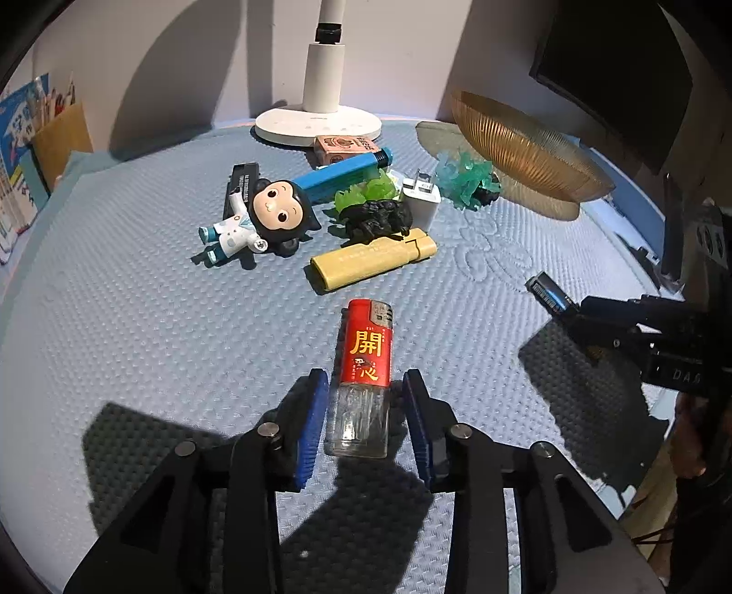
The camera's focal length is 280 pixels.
Find the yellow lighter. Give the pixel, then the depth in centimeters. Answer: 373,265, 16.1 centimeters
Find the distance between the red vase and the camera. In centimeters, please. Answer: no red vase visible
